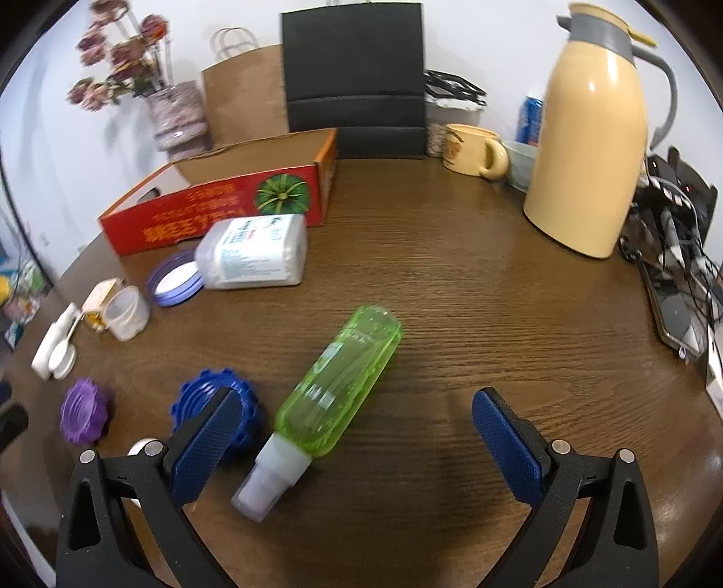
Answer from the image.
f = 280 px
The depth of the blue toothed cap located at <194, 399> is 13 centimetres.
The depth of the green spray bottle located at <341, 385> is 13 centimetres.
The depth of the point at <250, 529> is 10 centimetres.
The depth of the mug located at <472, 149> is 37 centimetres.
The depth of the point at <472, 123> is 40 centimetres.
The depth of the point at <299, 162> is 43 centimetres.
